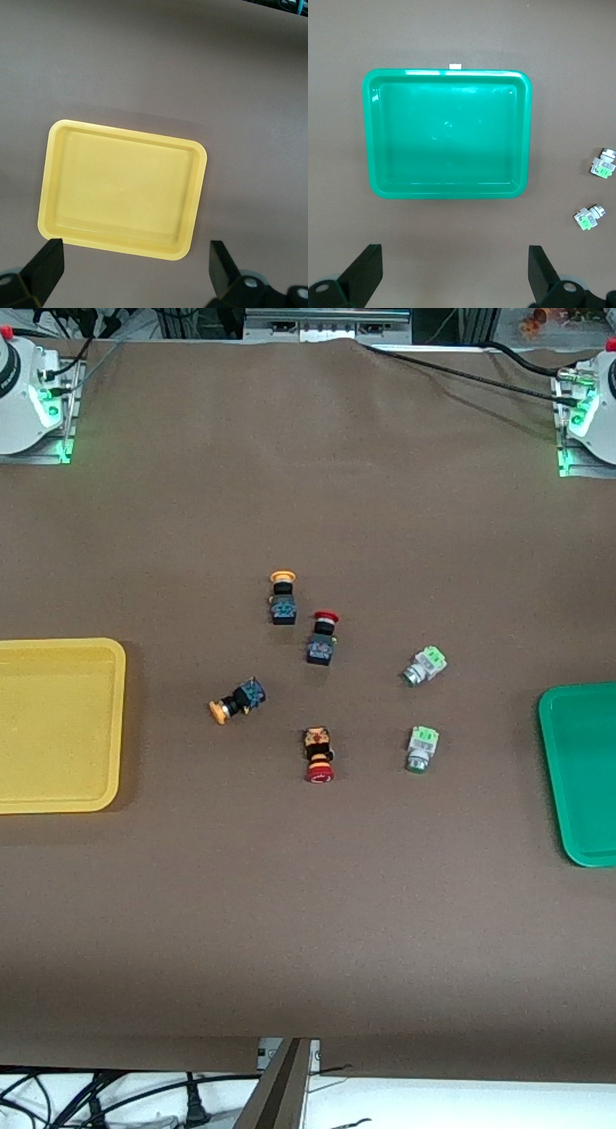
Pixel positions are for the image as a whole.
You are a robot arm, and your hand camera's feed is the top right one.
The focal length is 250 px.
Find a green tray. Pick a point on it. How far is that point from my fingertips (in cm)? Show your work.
Where the fingertips would meet: pixel (456, 250), depth: about 16.4 cm
Green tray: pixel (447, 133), depth: about 53.2 cm
Forward = object depth - fingertip depth = 53.2 - 16.4 = 36.8 cm
Right of the fingertips: about -4.1 cm
Down from the fingertips: about -11.3 cm
Total distance = sqrt(forward^2 + right^2 + down^2) = sqrt(36.8^2 + (-4.1)^2 + (-11.3)^2) = 38.7 cm
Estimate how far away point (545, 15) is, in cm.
49.1
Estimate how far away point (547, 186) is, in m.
0.568
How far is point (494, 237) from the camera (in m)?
0.589
